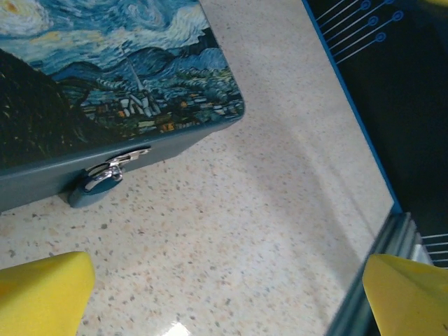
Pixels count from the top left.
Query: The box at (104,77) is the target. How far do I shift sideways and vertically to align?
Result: Left 52mm / up 55mm.
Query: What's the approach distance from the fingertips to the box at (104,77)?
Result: 51mm.
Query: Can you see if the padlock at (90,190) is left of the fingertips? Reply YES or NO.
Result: YES.
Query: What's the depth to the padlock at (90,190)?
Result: 142mm.
